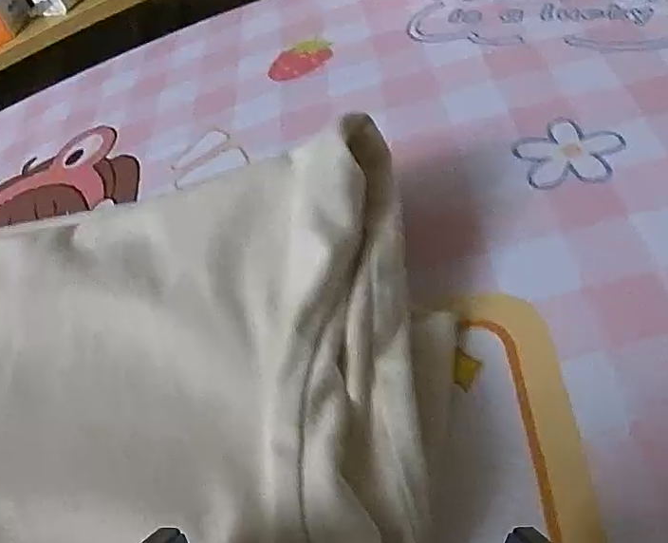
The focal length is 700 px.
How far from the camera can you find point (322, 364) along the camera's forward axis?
0.628ft

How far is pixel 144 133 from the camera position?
1.288ft

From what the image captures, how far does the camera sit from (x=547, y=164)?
0.266 meters

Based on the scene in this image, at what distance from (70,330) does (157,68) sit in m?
0.272

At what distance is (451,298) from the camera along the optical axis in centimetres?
23.7

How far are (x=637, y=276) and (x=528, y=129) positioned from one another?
0.299 ft

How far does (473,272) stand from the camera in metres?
0.241

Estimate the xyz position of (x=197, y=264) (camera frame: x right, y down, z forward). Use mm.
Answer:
(-44, -3, 229)

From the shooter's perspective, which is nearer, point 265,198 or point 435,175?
point 265,198

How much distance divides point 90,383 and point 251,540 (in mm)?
79

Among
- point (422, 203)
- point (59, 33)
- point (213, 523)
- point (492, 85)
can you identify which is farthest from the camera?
point (59, 33)

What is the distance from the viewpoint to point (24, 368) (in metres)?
0.222

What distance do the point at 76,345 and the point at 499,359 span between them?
5.39 inches

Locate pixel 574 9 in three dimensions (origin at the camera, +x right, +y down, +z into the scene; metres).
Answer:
(0.123, -0.140, 0.337)

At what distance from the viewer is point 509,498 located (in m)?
0.182

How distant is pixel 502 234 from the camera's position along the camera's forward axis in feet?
0.817

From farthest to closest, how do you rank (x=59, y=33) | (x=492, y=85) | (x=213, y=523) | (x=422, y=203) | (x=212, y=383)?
(x=59, y=33) → (x=492, y=85) → (x=422, y=203) → (x=212, y=383) → (x=213, y=523)

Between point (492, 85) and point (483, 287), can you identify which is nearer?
point (483, 287)

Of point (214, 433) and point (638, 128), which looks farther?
point (638, 128)

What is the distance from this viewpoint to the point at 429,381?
0.702 ft

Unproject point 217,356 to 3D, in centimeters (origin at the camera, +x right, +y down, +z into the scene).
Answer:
(-3.4, 2.5, 20.7)

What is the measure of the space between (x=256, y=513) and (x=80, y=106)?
369 millimetres

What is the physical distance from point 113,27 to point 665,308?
0.464 metres
